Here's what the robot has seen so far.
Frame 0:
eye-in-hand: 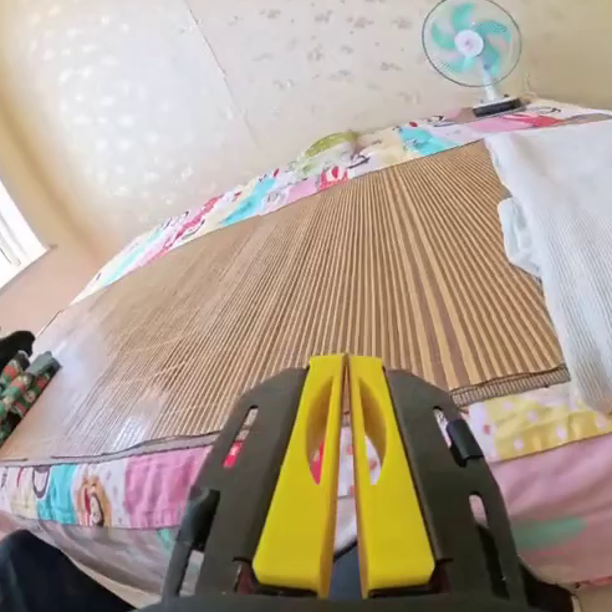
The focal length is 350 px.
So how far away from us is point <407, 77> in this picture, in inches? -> 53.5 inches
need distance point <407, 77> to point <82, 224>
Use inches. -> 80.8 inches
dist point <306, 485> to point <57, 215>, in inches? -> 100.3 inches
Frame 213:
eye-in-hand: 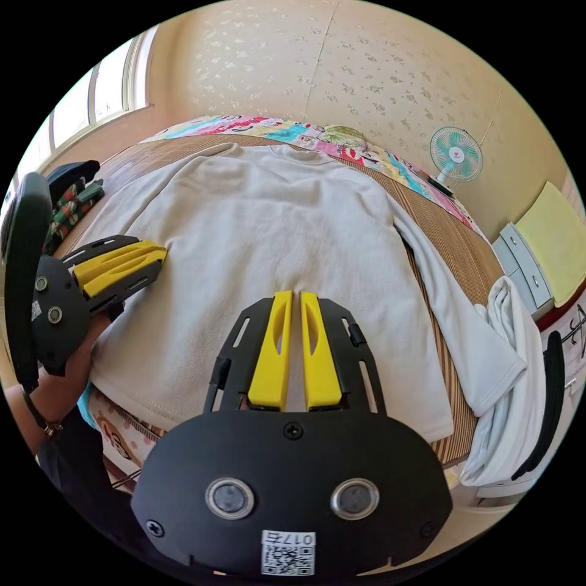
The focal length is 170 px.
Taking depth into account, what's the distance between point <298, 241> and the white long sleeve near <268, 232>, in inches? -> 1.6 inches
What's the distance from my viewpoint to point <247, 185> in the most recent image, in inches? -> 10.1 inches
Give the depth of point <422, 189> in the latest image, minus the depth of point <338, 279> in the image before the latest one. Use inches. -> 4.5 inches
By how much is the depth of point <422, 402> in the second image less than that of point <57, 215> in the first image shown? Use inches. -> 70.9 inches
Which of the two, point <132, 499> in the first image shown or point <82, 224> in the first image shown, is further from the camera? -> Point <82, 224> in the first image shown
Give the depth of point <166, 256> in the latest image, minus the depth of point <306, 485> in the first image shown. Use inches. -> 3.9 inches
